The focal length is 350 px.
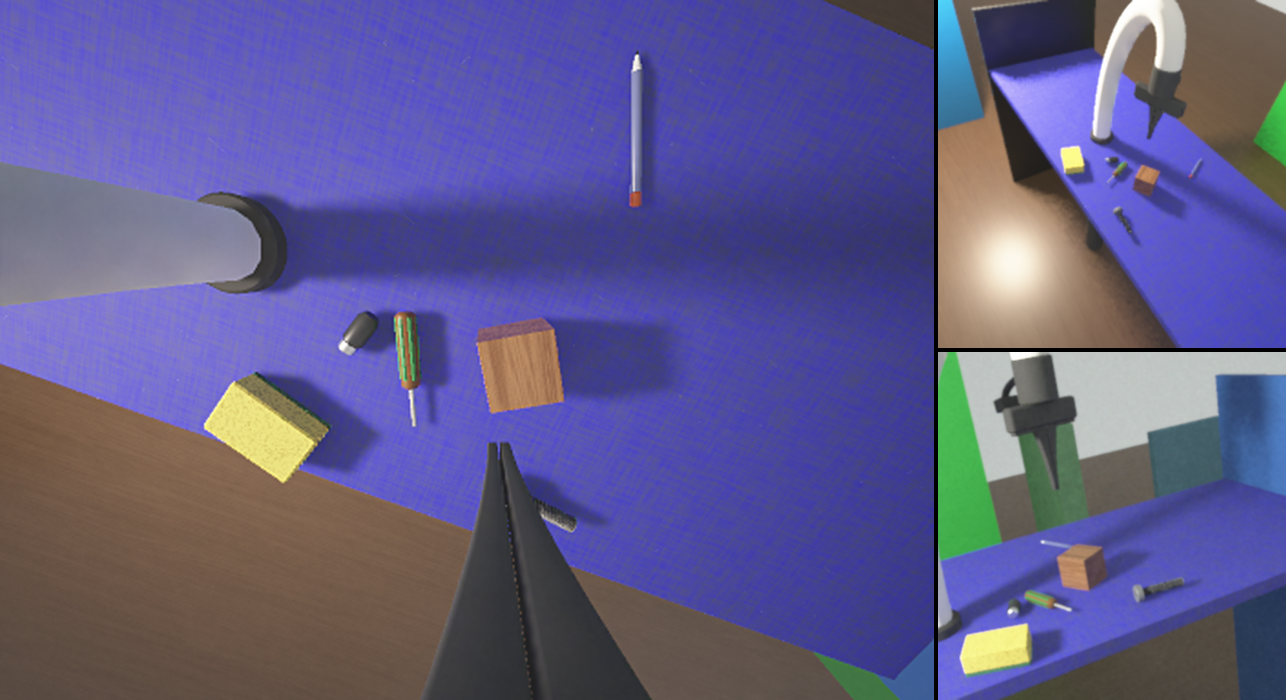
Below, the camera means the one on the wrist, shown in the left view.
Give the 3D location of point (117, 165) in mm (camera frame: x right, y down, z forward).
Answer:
(-324, -172, 320)

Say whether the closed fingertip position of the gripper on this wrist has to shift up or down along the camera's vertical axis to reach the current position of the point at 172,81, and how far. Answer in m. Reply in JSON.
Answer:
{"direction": "up", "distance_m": 0.281}

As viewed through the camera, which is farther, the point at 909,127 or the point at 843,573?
the point at 843,573

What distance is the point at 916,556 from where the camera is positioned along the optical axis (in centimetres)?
38.0

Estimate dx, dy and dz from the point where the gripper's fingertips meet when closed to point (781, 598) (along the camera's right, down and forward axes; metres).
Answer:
(0.352, 0.244, 0.245)

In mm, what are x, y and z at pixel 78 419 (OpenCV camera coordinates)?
(-1484, 269, 1321)

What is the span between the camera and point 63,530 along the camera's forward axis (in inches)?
57.25

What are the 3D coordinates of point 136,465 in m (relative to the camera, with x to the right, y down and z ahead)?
(-1.304, 0.456, 1.359)

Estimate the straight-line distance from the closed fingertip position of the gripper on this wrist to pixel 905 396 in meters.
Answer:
0.45

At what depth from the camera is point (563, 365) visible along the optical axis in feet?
1.14

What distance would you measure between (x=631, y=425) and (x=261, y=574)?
1.75 metres

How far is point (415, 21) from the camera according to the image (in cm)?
28.2

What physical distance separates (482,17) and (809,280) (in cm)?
36.6

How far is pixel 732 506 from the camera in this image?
14.79 inches

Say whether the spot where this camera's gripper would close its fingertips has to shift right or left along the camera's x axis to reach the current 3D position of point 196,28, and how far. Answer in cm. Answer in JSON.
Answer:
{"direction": "left", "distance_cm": 24.2}

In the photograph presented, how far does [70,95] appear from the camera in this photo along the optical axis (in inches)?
12.13

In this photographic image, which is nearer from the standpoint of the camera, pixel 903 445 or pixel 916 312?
pixel 916 312

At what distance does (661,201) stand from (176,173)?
443 millimetres

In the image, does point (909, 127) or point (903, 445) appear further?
point (903, 445)

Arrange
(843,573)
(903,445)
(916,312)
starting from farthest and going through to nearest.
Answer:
(843,573) > (903,445) > (916,312)

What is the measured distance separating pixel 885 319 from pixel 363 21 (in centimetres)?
53.4

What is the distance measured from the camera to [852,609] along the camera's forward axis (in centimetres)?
40.1

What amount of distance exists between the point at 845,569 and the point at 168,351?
0.78 m

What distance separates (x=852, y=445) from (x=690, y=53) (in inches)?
15.98

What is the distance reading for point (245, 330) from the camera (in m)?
0.35

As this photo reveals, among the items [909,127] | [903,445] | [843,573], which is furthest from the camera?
[843,573]

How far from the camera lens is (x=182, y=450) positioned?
133.3cm
